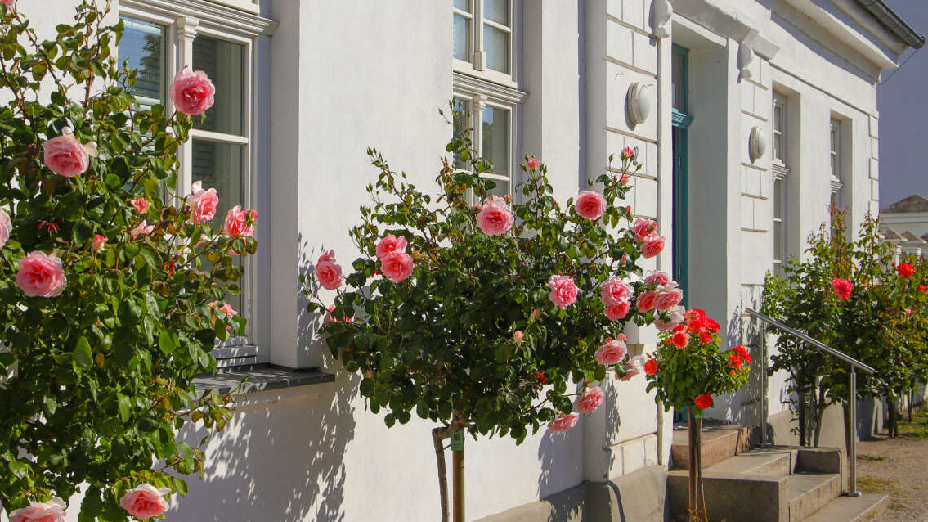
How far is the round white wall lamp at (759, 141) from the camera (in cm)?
1010.9
